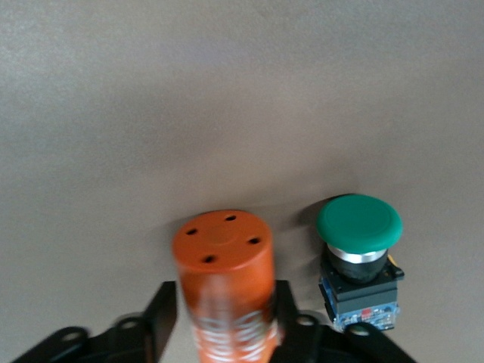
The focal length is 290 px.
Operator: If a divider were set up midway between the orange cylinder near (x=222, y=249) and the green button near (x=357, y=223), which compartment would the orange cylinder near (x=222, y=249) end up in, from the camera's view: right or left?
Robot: left
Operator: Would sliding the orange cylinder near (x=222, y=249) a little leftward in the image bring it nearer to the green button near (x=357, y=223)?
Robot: no
